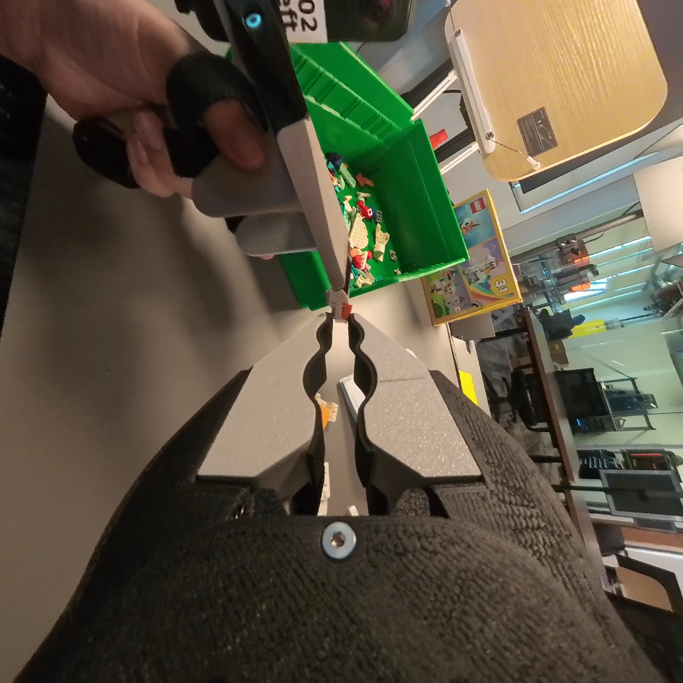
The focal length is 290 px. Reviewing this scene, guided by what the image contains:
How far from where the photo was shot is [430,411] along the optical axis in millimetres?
80

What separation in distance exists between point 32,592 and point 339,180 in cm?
42.5

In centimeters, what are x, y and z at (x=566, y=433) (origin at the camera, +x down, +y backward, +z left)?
(67.4, -209.2, -164.5)

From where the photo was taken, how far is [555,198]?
4.294 metres

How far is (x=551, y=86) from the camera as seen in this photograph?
0.454 meters

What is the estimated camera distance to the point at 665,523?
9.841ft

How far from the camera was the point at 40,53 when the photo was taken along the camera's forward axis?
0.125 meters

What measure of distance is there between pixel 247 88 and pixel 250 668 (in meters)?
0.164

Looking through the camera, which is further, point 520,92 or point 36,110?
point 520,92

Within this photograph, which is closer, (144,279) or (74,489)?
(74,489)

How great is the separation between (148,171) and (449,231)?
1.278ft

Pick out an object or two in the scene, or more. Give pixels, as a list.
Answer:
- printed set box [471,262]

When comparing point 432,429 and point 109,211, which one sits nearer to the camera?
point 432,429

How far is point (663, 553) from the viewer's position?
14.460 ft

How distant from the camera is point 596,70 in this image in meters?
0.433

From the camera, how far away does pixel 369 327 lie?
0.390 ft

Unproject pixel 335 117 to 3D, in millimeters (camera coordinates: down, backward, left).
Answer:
(-249, -320, 7)

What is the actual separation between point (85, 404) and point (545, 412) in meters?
3.185
